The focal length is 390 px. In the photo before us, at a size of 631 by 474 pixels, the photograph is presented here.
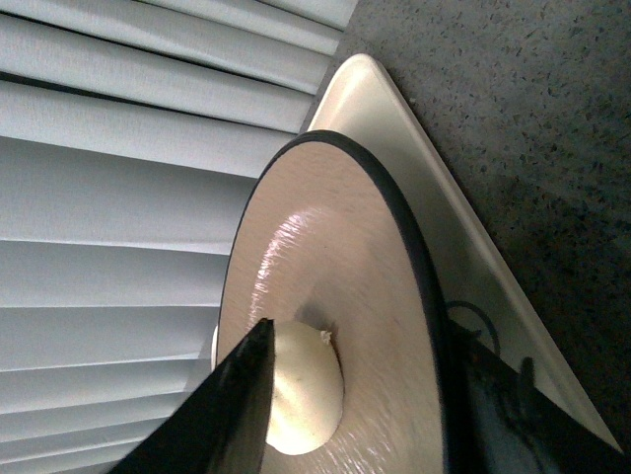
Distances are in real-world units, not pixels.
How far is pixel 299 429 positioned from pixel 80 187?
0.296 metres

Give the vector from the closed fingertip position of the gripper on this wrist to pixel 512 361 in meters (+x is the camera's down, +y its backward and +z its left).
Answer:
(0.016, -0.024, -0.055)

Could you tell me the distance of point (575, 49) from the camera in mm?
118

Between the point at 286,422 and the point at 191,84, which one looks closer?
the point at 286,422

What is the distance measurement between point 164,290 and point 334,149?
38.6 cm

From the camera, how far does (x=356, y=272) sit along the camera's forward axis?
162 millimetres

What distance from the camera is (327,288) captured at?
188 millimetres

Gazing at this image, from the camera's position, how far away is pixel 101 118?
0.928 feet

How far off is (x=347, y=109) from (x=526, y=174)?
0.130 meters

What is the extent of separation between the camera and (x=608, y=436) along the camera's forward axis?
98mm

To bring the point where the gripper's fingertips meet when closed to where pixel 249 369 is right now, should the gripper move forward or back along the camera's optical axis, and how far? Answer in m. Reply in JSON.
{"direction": "back", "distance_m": 0.024}

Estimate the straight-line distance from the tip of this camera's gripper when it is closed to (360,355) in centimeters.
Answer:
6.5

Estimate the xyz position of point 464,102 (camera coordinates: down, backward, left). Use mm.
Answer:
(-56, -158, -60)

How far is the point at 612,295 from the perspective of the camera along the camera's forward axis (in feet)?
0.337

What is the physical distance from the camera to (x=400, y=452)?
13.1 centimetres

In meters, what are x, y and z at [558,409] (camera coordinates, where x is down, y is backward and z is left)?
(0.029, -0.068, -0.043)

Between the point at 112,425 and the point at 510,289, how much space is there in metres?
0.879

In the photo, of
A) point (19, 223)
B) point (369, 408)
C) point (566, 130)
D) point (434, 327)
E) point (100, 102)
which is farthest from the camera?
point (19, 223)

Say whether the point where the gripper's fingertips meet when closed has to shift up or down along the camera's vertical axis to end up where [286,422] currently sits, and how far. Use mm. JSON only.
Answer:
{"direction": "down", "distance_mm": 52}

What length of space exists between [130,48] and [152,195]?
14.1 cm

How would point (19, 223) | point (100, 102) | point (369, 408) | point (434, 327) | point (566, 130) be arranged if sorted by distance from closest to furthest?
point (434, 327) → point (566, 130) → point (369, 408) → point (100, 102) → point (19, 223)

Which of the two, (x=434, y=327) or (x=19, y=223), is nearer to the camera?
(x=434, y=327)

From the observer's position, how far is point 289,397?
16.2 centimetres

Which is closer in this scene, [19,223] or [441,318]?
[441,318]

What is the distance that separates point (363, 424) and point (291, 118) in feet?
0.793

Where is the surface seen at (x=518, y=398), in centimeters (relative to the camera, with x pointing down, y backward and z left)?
(2.8, -7.0, -3.6)

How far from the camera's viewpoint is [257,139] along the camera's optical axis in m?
0.329
